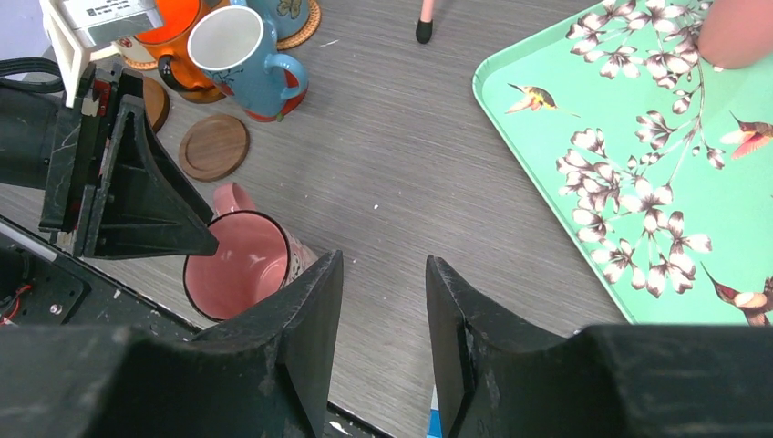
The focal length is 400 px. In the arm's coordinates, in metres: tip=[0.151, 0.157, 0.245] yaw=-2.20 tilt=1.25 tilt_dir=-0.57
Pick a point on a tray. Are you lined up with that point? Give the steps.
Tray: at (623, 141)
Spot straight below the gripper: (429, 328)
Gap right in the image ~ 0.203 m
Gap up in the image ~ 0.180 m
Image right, in the arm's axes = (cos(yaw), sin(yaw)) = (cos(-2.20), sin(-2.20)) = (-0.589, -0.808)
Image up, in the arm's axes = (-sin(yaw), cos(yaw)) = (0.808, -0.589)
Move = gap right * image right + gap up * image up = 0.203 * (-0.589, -0.808) + 0.180 * (0.808, -0.589) = (0.026, -0.270) m
Goal = tip + move = (0.151, 0.157) + (0.026, -0.270) = (0.177, -0.113) m
Length of the move = sqrt(0.026**2 + (-0.270)**2) = 0.271 m
Lined up (within 0.02 m)? 0.271 >= 0.02, so no
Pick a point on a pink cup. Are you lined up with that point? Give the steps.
Pink cup: at (262, 257)
Spot straight below the gripper: (429, 328)
Gap right in the image ~ -0.142 m
Gap up in the image ~ 0.055 m
Image right, in the arm's axes = (cos(yaw), sin(yaw)) = (cos(-2.20), sin(-2.20)) = (-0.589, -0.808)
Image up, in the arm's axes = (-sin(yaw), cos(yaw)) = (0.808, -0.589)
Move = gap right * image right + gap up * image up = -0.142 * (-0.589, -0.808) + 0.055 * (0.808, -0.589) = (0.128, 0.082) m
Goal = tip + move = (0.151, 0.157) + (0.128, 0.082) = (0.279, 0.239) m
Length of the move = sqrt(0.128**2 + 0.082**2) = 0.152 m
Lined up (within 0.02 m)? 0.152 >= 0.02, so no
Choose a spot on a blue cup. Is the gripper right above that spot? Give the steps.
Blue cup: at (259, 75)
Spot straight below the gripper: (429, 328)
Gap right in the image ~ -0.160 m
Gap up in the image ~ 0.244 m
Image right, in the arm's axes = (cos(yaw), sin(yaw)) = (cos(-2.20), sin(-2.20)) = (-0.589, -0.808)
Image up, in the arm's axes = (-sin(yaw), cos(yaw)) = (0.808, -0.589)
Move = gap right * image right + gap up * image up = -0.160 * (-0.589, -0.808) + 0.244 * (0.808, -0.589) = (0.291, -0.014) m
Goal = tip + move = (0.151, 0.157) + (0.291, -0.014) = (0.442, 0.143) m
Length of the move = sqrt(0.291**2 + (-0.014)**2) = 0.291 m
Lined up (within 0.02 m)? 0.291 >= 0.02, so no
